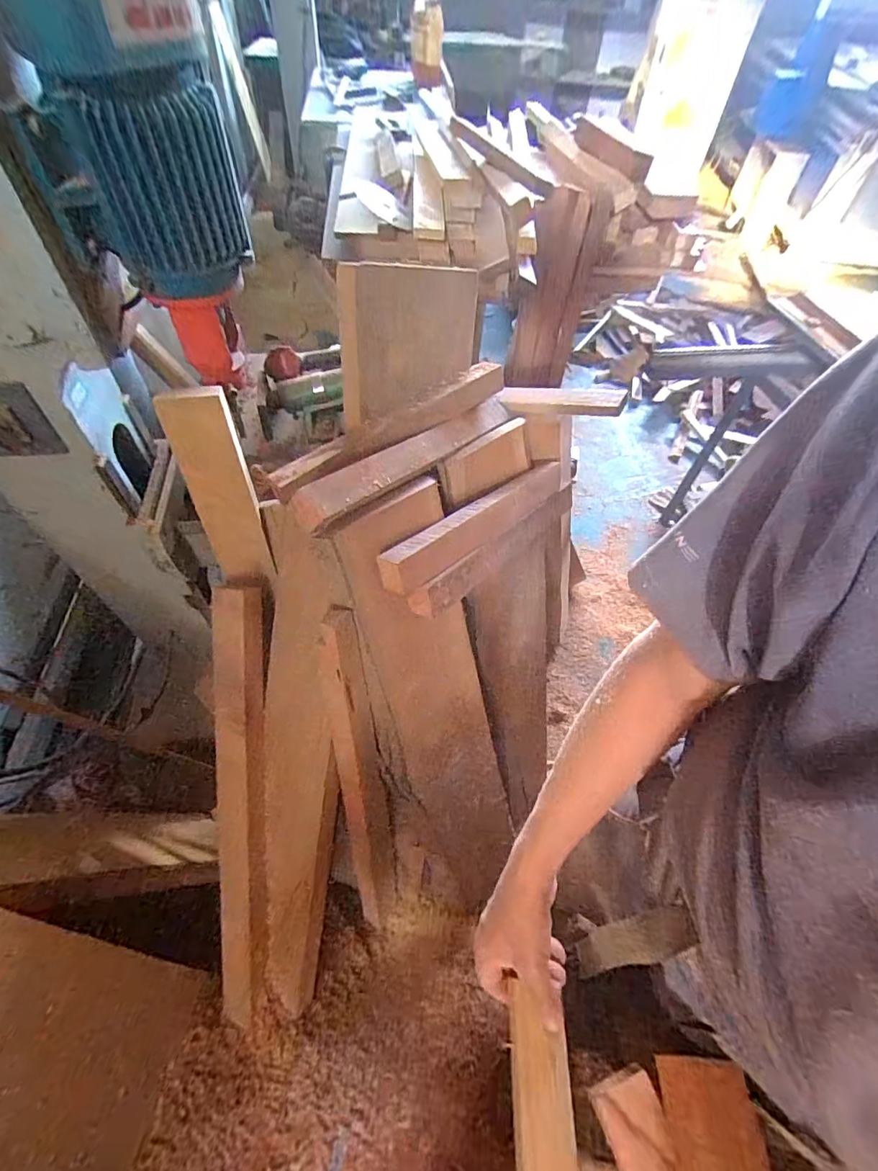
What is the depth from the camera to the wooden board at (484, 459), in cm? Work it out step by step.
Opposite edges: (441, 491), (525, 441)
Physical span across the view: about 16.6 cm
Apparent span = sqrt((525 - 441)^2 + (491 - 441)^2) = 98 px
Focal length: about 470 px
Depth = focal length * physical span / apparent span = 470 * 16.6 / 98 = 79.6 cm
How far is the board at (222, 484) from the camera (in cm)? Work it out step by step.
Opposite edges: (186, 389), (249, 577)
Physical span across the view: about 30.0 cm
Apparent span = sqrt((249 - 186)^2 + (577 - 389)^2) = 198 px
Depth = focal length * physical span / apparent span = 470 * 30.0 / 198 = 71.2 cm
